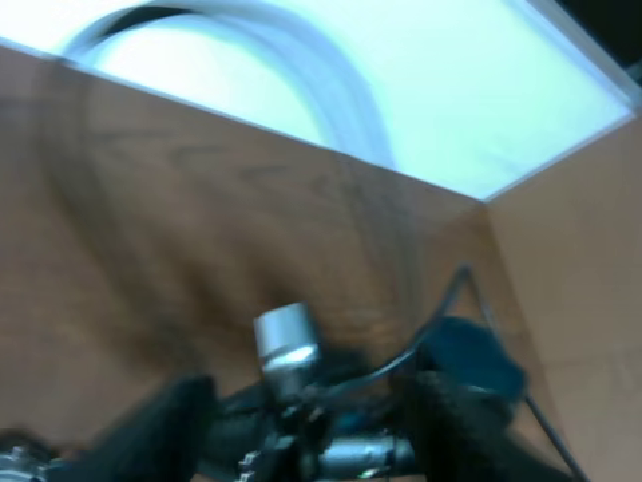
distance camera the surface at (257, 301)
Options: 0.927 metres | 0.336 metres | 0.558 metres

0.558 metres

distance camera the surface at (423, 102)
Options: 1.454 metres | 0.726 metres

0.726 metres

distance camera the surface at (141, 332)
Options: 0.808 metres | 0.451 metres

0.451 metres

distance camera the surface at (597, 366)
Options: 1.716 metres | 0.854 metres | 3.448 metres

0.854 metres

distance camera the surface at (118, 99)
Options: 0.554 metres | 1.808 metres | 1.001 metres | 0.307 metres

0.554 metres

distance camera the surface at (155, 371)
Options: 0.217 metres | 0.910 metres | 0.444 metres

0.444 metres

